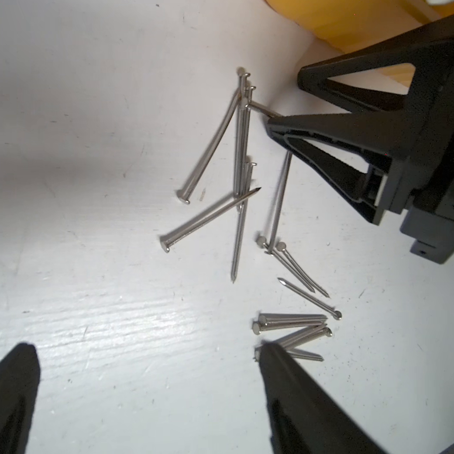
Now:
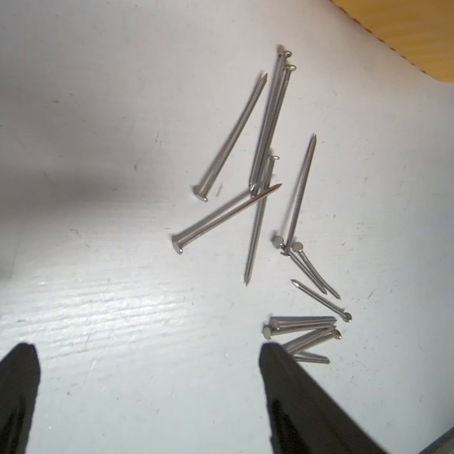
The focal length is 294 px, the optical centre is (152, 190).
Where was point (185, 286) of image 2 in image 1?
[174, 283]
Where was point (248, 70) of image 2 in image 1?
[224, 88]
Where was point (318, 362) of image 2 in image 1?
[311, 359]
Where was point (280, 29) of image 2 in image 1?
[252, 51]
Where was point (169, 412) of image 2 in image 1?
[164, 403]
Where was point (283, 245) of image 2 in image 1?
[267, 245]
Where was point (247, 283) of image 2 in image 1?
[234, 281]
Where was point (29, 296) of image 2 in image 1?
[33, 290]
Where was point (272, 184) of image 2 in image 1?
[252, 187]
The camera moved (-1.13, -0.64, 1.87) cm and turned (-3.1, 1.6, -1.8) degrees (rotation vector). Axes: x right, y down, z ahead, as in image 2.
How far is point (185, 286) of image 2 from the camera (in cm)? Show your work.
Match in image 1: (174, 283)
Lens distortion: small, but non-square pixels can throw off triangulation
Depth by eye ≈ 16.0 cm
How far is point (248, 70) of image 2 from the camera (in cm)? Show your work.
Match in image 1: (224, 88)
Lens distortion: small, but non-square pixels can throw off triangulation
Depth by eye ≈ 15.8 cm
